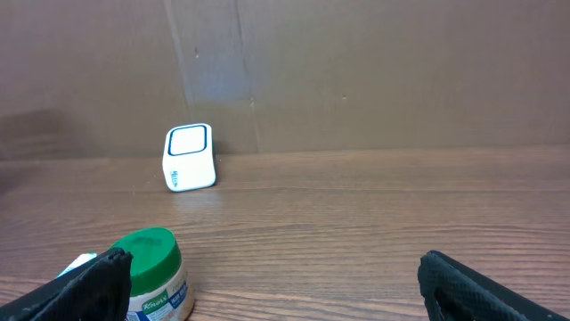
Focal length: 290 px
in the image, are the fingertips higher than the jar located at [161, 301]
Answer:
yes
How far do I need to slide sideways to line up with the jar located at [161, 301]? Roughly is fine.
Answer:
left by 11 cm
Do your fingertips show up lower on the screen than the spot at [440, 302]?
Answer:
no
